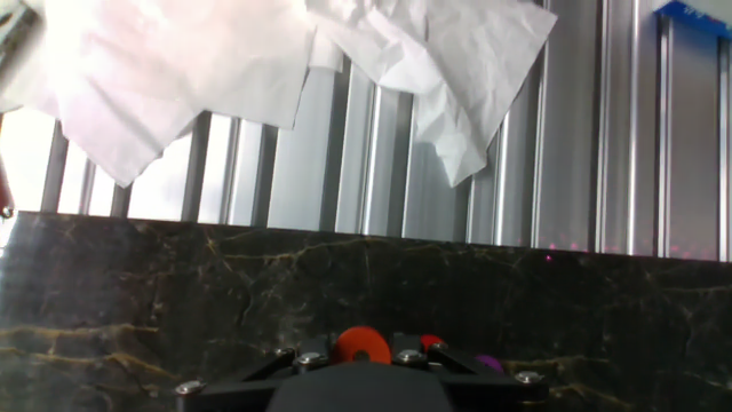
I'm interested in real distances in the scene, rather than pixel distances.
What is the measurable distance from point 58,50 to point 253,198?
14.2cm

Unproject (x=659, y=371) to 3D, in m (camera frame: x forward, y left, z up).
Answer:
(0.298, -0.166, -0.097)

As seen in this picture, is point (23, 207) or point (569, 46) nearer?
point (23, 207)

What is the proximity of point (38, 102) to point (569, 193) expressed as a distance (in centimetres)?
31.5

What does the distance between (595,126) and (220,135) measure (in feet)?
0.742

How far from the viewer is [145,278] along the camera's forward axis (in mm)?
291

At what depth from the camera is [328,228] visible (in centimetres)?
30.1

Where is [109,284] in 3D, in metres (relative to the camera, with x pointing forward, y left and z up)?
(0.290, 0.145, -0.046)

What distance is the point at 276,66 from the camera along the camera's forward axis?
0.308 m

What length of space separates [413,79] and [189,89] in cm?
13.1

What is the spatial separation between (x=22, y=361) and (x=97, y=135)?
5.14 inches

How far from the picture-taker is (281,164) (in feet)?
0.998

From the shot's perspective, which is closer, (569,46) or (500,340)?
(500,340)

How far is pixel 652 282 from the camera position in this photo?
0.304 meters

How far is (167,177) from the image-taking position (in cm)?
30.0

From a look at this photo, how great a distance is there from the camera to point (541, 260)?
30.3 centimetres

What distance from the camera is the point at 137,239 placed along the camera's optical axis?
294 mm

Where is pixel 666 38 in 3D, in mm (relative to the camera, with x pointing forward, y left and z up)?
(327, -187, 103)

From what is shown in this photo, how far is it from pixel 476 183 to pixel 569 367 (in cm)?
11.7

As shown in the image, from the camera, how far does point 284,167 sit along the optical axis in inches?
11.97
